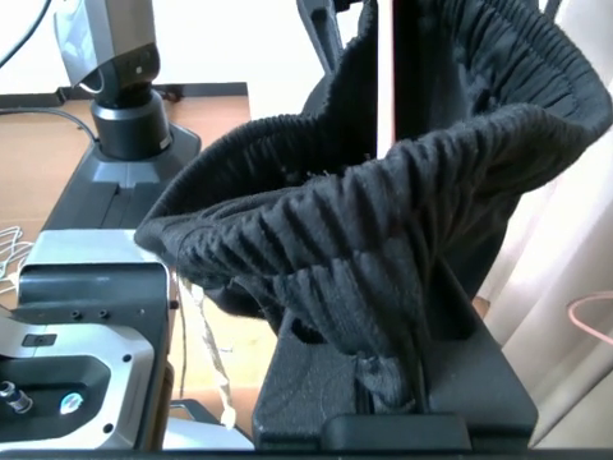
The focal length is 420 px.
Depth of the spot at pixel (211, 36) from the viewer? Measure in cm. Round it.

261 centimetres

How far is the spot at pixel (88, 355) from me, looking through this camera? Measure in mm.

389 millimetres

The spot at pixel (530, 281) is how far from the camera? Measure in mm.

1023 millimetres

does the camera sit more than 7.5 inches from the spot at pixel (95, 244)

yes

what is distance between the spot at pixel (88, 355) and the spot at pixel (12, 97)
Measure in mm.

2785 millimetres

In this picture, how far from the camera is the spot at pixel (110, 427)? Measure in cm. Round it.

35 centimetres

